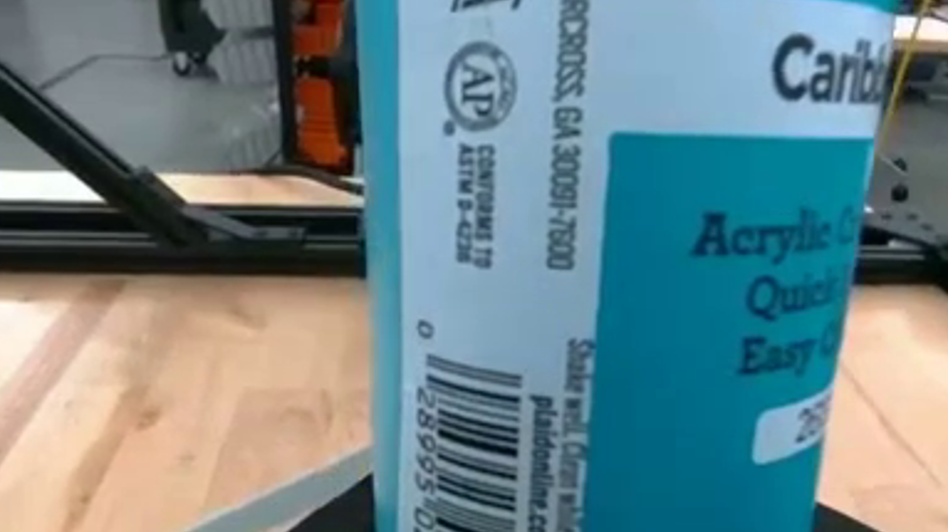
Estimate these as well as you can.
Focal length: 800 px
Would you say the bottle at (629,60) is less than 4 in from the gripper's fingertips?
Yep
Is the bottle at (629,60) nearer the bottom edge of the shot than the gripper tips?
Nope
